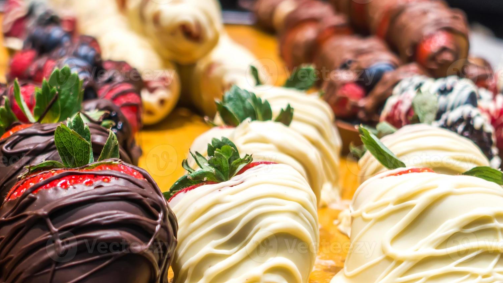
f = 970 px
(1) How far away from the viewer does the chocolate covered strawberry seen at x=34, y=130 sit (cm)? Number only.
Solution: 25.4
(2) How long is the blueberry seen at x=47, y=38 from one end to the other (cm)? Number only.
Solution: 1.8
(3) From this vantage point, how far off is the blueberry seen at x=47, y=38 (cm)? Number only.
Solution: 38.5
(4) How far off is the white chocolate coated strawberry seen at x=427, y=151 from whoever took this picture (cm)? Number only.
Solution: 28.0
